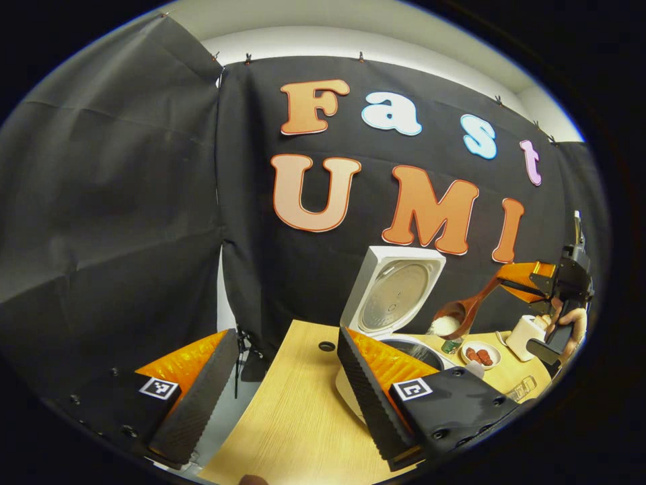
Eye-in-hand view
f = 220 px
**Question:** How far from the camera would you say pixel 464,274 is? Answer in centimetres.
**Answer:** 72.7cm

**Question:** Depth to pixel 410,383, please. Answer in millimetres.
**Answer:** 71mm

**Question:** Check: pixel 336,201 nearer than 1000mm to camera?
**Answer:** yes

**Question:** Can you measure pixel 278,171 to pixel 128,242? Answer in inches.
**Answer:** 23.2in

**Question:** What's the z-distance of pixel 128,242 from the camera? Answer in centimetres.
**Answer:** 36.4cm

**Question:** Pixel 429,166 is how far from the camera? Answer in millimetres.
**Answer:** 677mm

